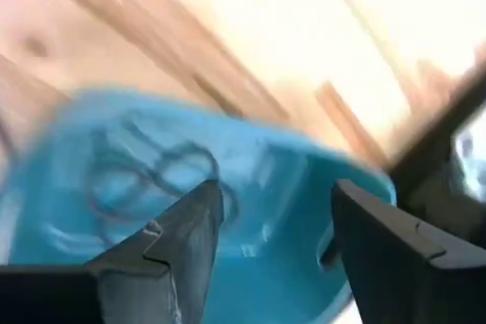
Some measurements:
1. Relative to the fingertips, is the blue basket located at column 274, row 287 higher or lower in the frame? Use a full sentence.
In the frame, the blue basket located at column 274, row 287 appears lower than the fingertips.
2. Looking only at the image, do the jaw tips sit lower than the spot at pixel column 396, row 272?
No.
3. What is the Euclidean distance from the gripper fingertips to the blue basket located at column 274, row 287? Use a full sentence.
The Euclidean distance from the gripper fingertips to the blue basket located at column 274, row 287 is 10.5 centimeters.
